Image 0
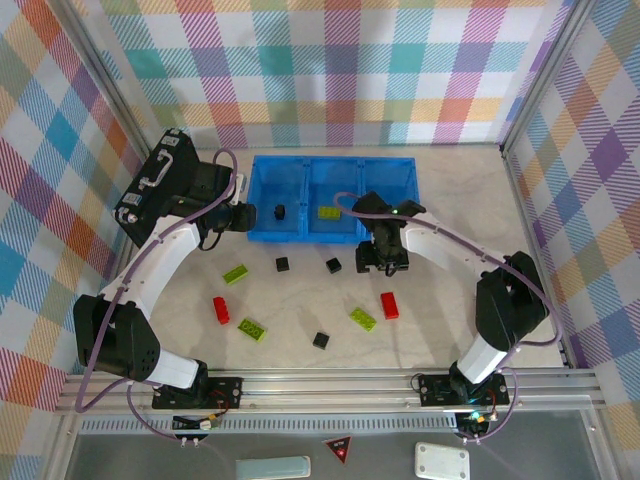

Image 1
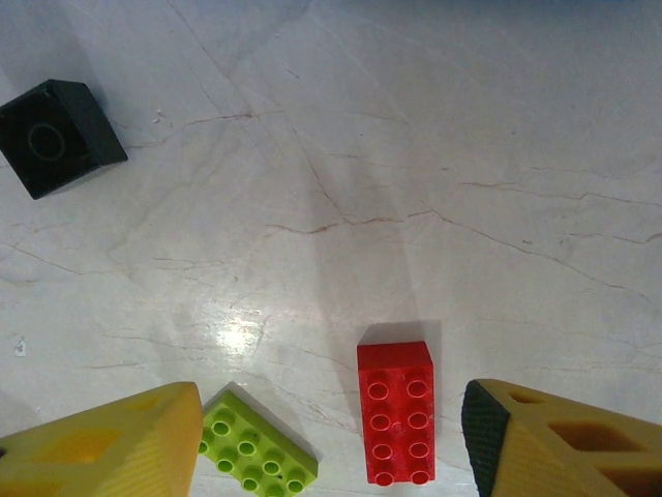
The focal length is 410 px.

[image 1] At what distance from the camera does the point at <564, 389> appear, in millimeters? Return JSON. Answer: {"result_mm": 191}
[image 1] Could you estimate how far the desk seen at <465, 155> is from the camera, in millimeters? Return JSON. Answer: {"result_mm": 160}
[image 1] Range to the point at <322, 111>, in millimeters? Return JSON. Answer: {"result_mm": 157}
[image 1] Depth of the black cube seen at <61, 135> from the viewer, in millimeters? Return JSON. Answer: {"result_mm": 142}
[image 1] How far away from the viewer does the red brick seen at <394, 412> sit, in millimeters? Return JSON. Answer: {"result_mm": 175}
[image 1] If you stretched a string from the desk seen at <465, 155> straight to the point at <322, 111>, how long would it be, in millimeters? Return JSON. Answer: {"result_mm": 59}
